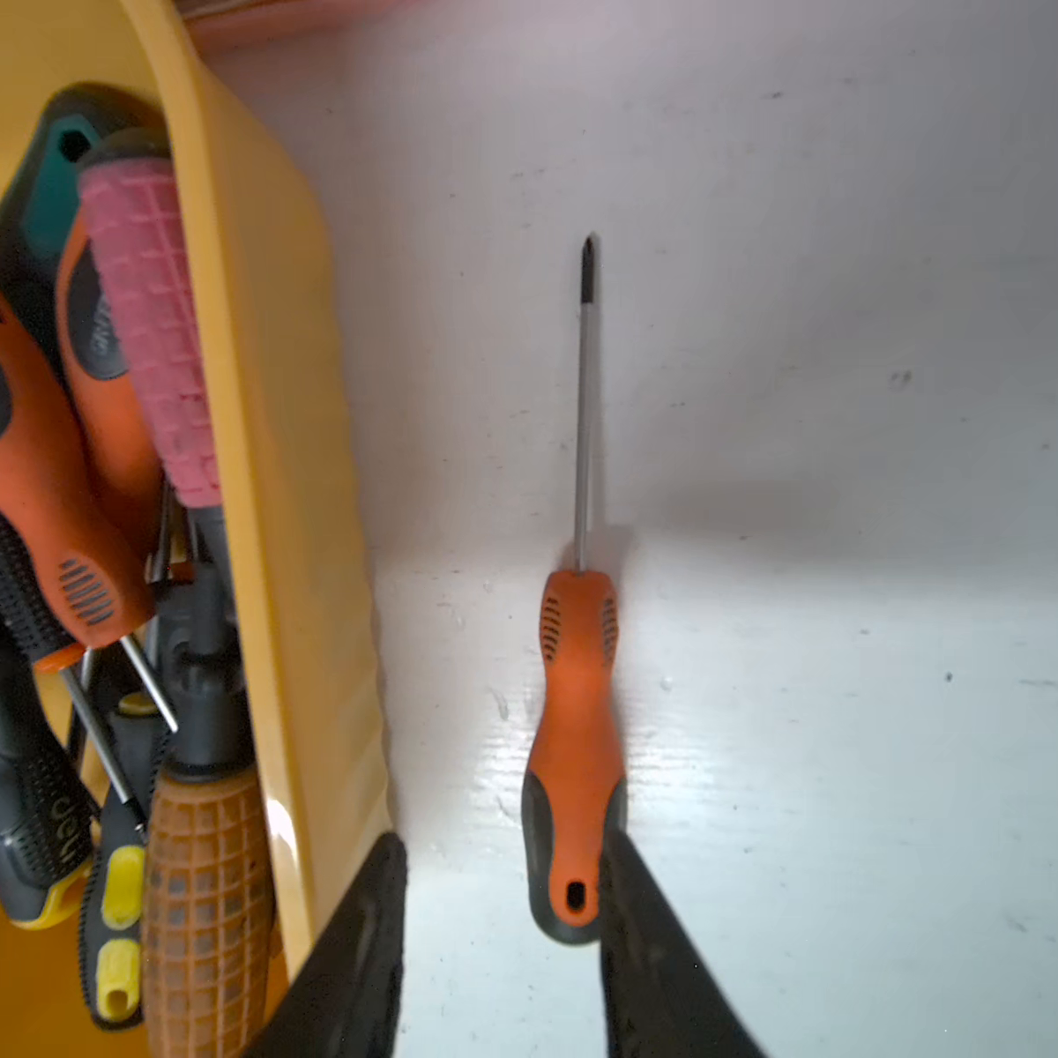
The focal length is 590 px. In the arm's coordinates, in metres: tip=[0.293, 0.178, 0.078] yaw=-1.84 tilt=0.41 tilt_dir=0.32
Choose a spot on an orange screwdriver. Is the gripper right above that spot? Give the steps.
Orange screwdriver: pixel (573, 734)
Going straight down, the gripper lands at: (543, 727)
Gap right in the picture ≈ 0.008 m
Gap up in the picture ≈ -0.001 m
Picture right, in the arm's axes = (cos(yaw), sin(yaw)) = (cos(-1.84), sin(-1.84)) = (-0.266, -0.964)
Picture up, in the arm's axes = (-sin(yaw), cos(yaw)) = (0.964, -0.266)
Move = gap right × picture right + gap up × picture up = 0.008 × (-0.266, -0.964) + (-0.001) × (0.964, -0.266) = (-0.003, -0.007) m
Target = tip + move = (0.293, 0.178) + (-0.003, -0.007) = (0.290, 0.171) m
Length of the move = √((-0.003)² + (-0.007)²) = 0.008 m
Lined up (within 0.02 m)? 0.008 < 0.02, so yes
